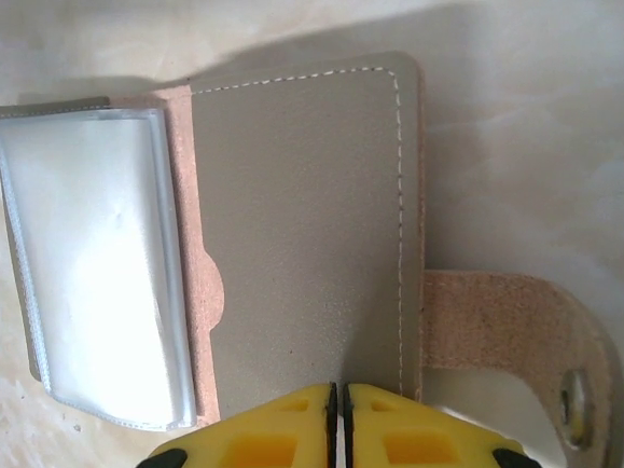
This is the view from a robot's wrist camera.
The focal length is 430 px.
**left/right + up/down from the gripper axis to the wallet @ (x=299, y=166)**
left 0.9 cm and up 4.8 cm

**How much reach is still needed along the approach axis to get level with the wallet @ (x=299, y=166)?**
1.8 cm

